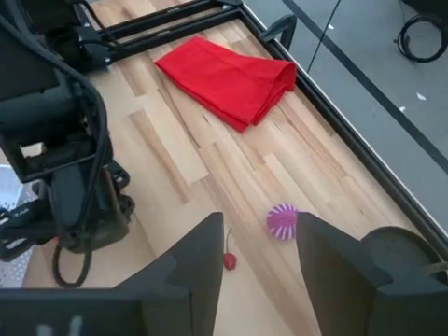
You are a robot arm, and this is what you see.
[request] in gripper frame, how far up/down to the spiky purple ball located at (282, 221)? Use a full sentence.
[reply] The up/down move of the end effector in its own frame that lines it up with the spiky purple ball located at (282, 221) is 17.3 cm down.
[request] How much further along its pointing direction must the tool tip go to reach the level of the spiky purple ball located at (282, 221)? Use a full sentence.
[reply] The spiky purple ball located at (282, 221) lies ahead of the gripper tips, along the gripper axis, by 29.8 cm.
